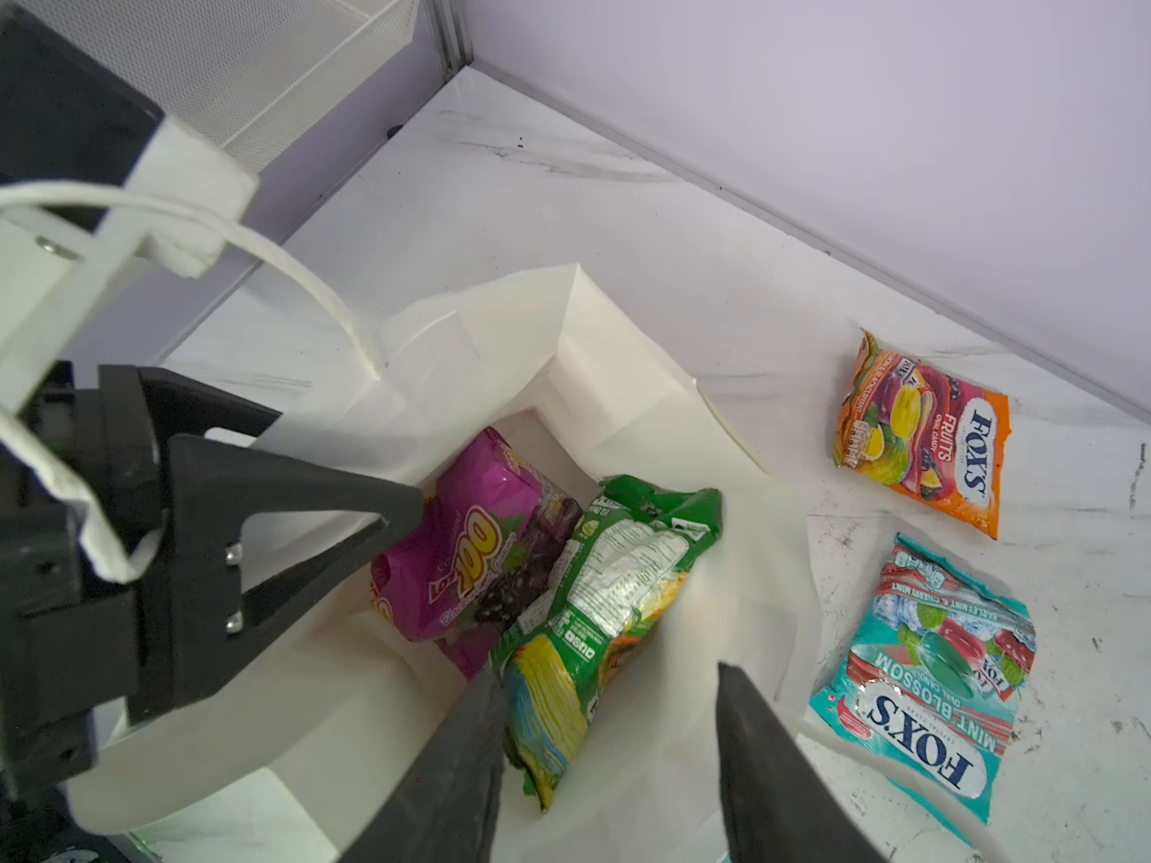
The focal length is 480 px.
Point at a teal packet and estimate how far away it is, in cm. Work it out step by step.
Position in the image: (922, 696)
Edges: (898, 761), (989, 589)
Size in the image = √((989 - 898)² + (761 - 589)²) = 195 px
Physical size ≈ 15.4 cm
Depth = focal length · physical size / size in the image = 480 · 15.4 / 195 = 37.9 cm
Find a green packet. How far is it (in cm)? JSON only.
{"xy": [644, 534], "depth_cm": 24.6}
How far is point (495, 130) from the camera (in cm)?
56.9
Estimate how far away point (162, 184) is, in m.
0.107
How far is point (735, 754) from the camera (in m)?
0.078
